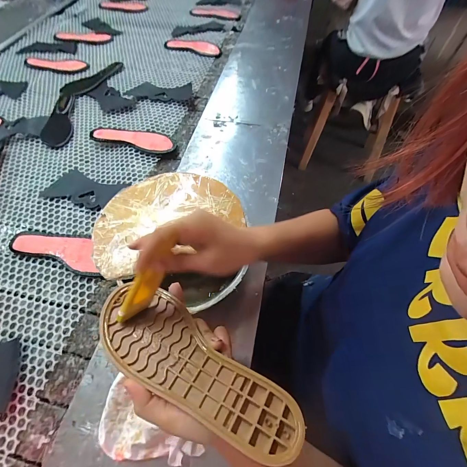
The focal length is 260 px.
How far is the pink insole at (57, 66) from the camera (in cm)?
87.6
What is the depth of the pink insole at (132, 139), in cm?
66.4
